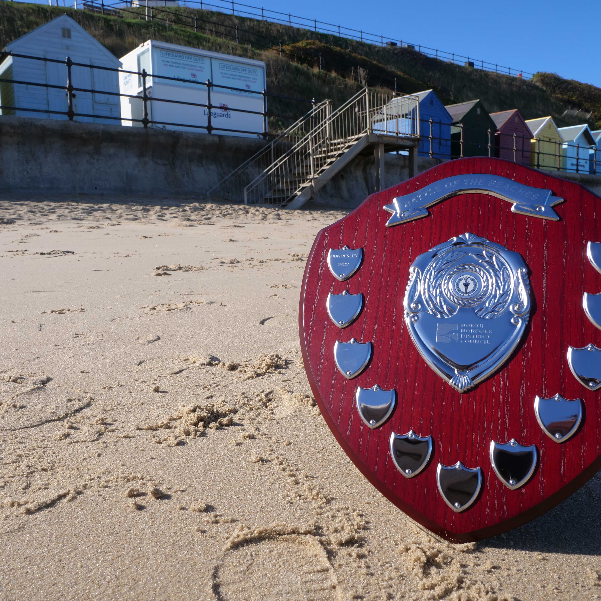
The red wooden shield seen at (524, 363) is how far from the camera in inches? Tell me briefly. Roughly 27.1 inches.
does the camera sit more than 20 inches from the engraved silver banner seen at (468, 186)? yes
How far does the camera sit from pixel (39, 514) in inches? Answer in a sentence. The depth is 28.5 inches.
